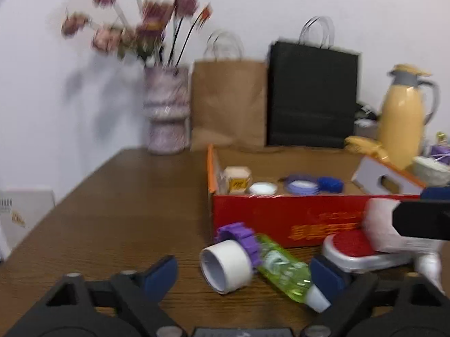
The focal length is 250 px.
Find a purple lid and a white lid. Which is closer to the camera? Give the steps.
Purple lid: at (300, 185), depth ≈ 46.0 cm
White lid: at (262, 188), depth ≈ 41.7 cm
Comparison: 41.7 < 46.0
Answer: white lid
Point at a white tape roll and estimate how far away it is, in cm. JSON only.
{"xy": [227, 269], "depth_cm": 20.5}
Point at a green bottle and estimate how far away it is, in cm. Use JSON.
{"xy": [285, 271], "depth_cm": 21.8}
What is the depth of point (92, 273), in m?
0.226
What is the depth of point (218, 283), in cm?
22.4
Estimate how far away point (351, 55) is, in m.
0.592
